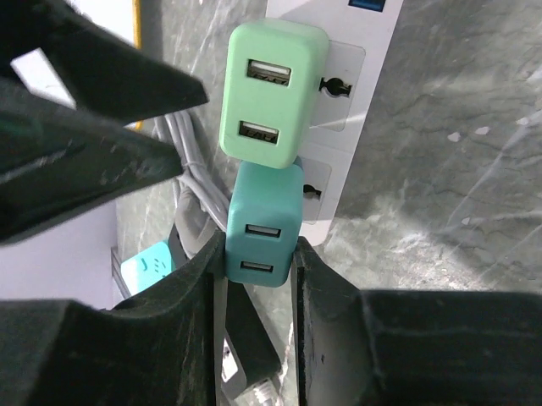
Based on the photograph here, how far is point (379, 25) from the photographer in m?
0.119

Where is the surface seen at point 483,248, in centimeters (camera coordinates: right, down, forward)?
(8.3, 1.9, 13.3)

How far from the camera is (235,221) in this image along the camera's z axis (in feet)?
0.397

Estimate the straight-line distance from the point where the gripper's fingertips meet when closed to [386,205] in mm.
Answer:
62

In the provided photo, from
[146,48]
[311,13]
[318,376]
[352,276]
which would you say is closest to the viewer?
[318,376]

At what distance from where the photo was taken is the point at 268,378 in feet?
0.854

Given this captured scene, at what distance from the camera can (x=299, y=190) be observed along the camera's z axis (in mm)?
127

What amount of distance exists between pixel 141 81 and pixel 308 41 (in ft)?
0.402

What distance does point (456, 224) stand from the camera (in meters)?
0.141

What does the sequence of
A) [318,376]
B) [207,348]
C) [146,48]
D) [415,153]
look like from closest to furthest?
[318,376] → [207,348] → [415,153] → [146,48]

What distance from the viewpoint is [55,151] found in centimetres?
11.5

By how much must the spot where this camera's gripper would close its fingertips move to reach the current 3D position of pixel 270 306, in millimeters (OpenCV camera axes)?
(-2, 65, 107)

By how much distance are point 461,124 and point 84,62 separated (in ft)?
0.633

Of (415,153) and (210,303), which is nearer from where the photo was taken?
(210,303)

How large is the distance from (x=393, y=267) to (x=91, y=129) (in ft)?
0.477

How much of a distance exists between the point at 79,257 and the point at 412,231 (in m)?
0.678

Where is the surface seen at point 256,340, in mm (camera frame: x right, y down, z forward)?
(-16, 109, 258)

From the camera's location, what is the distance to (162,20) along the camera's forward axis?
364 millimetres

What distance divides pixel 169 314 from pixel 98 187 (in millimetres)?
80

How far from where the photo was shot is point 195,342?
0.087 metres

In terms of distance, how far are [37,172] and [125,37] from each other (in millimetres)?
312

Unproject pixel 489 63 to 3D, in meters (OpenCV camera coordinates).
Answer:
(0.080, -0.052, 0.124)

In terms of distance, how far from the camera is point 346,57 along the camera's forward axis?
126 mm

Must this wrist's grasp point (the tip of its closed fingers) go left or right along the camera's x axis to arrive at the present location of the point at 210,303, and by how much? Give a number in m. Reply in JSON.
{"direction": "left", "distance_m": 0.018}

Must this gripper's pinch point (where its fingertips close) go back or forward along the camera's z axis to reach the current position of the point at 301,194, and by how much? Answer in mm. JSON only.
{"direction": "back", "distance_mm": 23}

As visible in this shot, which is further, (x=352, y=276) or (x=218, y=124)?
(x=218, y=124)
